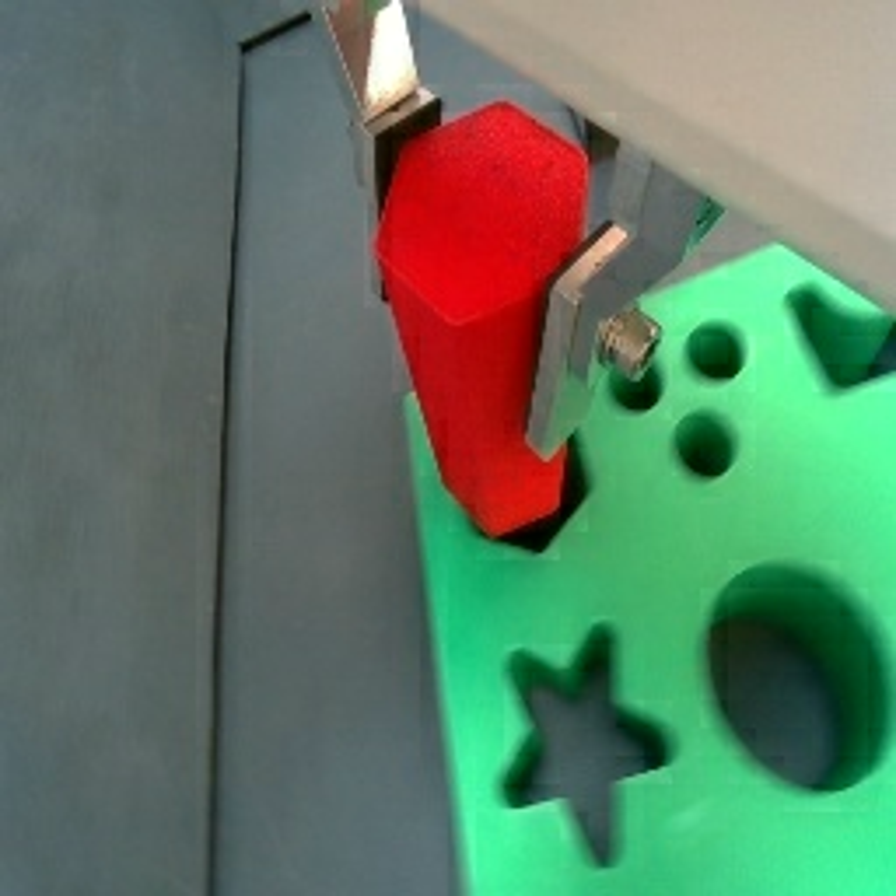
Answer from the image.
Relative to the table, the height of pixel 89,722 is 4.7 cm.
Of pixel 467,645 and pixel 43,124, pixel 467,645 is lower.
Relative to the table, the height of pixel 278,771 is 0.0 cm.
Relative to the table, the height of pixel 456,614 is 4.8 cm.
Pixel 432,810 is 0.0 cm above the table.
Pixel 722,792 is 4.9 cm above the table.
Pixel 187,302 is 2.6 cm above the table.
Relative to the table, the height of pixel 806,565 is 4.8 cm.
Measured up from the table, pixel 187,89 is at 3.4 cm.
